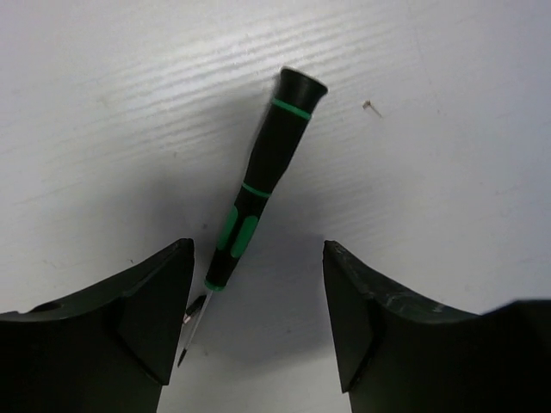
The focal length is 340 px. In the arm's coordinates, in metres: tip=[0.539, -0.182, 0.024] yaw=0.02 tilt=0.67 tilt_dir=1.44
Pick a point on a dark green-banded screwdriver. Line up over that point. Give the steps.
Dark green-banded screwdriver: pixel (262, 184)
Where the gripper would land: (256, 244)
Error right in the image ≈ 0.002 m
Error up in the image ≈ 0.029 m
Image right, in the arm's axes = (cos(yaw), sin(yaw)) = (cos(0.02), sin(0.02)) = (1.000, 0.020)
Image up, in the arm's axes = (-sin(yaw), cos(yaw)) = (-0.020, 1.000)
Move = error right × image right + error up × image up = 0.002 × (1.000, 0.020) + 0.029 × (-0.020, 1.000) = (0.001, 0.029) m
Goal = tip + move = (0.539, -0.182) + (0.001, 0.029) = (0.540, -0.153) m
Distance to move = √(0.001² + 0.029²) = 0.029 m
Lined up before moving (within 0.02 m)? 0.029 ≥ 0.02, so no
